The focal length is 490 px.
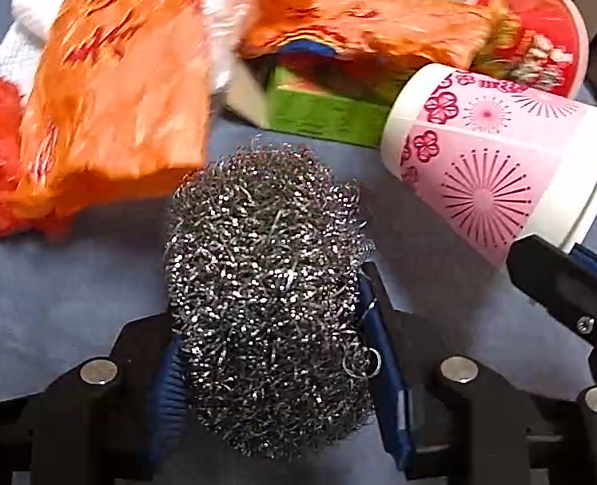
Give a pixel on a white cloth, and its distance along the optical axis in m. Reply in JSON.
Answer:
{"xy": [28, 5], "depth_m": 0.199}

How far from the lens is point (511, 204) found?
0.496 feet

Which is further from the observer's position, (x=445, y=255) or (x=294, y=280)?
(x=445, y=255)

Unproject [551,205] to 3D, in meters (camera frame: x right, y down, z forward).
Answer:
(0.080, -0.009, 0.142)

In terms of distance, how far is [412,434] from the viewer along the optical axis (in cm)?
7.4

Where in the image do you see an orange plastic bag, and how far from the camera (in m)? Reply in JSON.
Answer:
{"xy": [114, 86], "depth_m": 0.131}

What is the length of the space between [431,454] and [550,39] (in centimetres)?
27.9

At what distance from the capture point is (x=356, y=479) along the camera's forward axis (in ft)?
0.593

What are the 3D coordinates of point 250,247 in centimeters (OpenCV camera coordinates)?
(-1.0, 0.1, 9.8)

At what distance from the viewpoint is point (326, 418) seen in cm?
10.8

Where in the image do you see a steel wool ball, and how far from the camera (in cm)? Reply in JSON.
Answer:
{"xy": [270, 294], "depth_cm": 9.8}

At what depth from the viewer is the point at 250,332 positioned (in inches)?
3.79

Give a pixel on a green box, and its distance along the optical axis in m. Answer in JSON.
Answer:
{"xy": [322, 109], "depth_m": 0.238}

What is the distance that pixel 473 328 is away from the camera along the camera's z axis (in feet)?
0.750

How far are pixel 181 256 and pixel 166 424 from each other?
0.032 m

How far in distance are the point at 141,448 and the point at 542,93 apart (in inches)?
6.67

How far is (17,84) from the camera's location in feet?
0.681

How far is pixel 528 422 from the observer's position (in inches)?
2.88

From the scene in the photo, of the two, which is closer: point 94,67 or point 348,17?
point 94,67

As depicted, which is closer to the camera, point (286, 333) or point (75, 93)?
point (286, 333)

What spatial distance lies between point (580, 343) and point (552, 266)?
14.5cm
